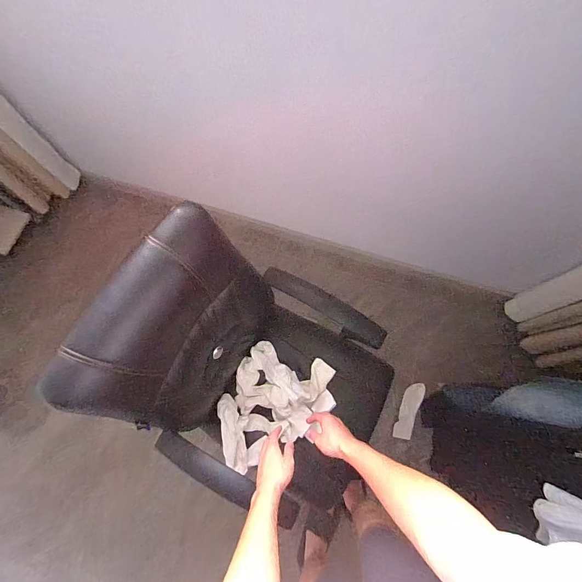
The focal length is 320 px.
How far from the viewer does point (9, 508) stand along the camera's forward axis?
4.828 ft

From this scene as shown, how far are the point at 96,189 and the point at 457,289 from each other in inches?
81.99

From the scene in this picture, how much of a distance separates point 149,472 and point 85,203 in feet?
5.148

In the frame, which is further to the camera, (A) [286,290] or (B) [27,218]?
(B) [27,218]

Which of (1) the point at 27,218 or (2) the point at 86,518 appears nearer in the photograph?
(2) the point at 86,518

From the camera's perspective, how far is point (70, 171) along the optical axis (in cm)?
180.3

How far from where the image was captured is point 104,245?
2.134 metres

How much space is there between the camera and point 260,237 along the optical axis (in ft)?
6.014

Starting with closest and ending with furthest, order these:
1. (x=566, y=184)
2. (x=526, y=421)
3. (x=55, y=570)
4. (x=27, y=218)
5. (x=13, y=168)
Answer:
(x=566, y=184), (x=526, y=421), (x=55, y=570), (x=13, y=168), (x=27, y=218)

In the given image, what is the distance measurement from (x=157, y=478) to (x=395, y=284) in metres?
1.494

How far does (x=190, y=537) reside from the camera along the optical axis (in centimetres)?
148.0

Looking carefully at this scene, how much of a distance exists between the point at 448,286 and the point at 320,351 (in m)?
0.732

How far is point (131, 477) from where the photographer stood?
156.2 centimetres

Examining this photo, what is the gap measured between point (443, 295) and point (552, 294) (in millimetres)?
389

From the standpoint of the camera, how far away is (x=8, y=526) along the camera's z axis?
4.710 feet

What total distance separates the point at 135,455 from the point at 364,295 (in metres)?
1.390

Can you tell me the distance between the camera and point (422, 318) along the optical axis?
1550 millimetres

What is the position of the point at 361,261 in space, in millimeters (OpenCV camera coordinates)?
(361, -153, 1660)

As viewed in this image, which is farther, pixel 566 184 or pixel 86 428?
pixel 86 428

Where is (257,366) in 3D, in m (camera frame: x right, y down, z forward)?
(-0.112, 0.253, 1.080)

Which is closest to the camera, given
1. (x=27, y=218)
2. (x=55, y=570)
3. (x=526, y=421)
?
(x=526, y=421)

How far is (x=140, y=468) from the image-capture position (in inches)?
61.91

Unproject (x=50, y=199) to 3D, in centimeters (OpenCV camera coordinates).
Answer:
(-134.0, -50.9, 180.5)
